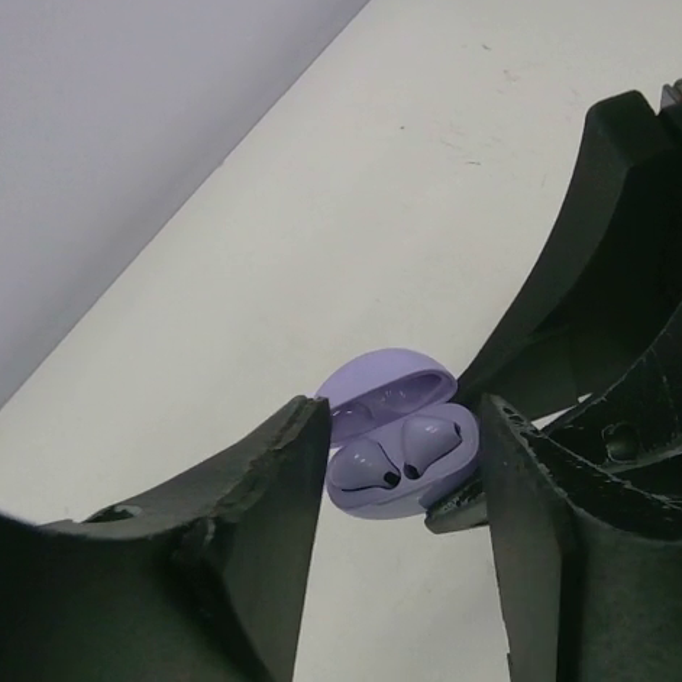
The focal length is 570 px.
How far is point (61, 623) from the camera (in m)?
0.043
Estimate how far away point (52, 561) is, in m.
0.042
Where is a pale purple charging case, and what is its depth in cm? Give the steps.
Location: (388, 396)
Opposite edges: (393, 350), (407, 516)
Apparent span = sqrt((407 - 393)^2 + (516 - 350)^2) = 167 px
Physical span ≈ 5.0 cm
Depth = focal length * physical span / apparent span = 570 * 5.0 / 167 = 17.1 cm
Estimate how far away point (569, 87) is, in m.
0.495
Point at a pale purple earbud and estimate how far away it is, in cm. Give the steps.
Location: (430, 436)
Opposite edges: (403, 447), (453, 447)
Apparent span = 453 - 403 = 50 px
Physical span ≈ 1.4 cm
Depth = focal length * physical span / apparent span = 570 * 1.4 / 50 = 16.0 cm
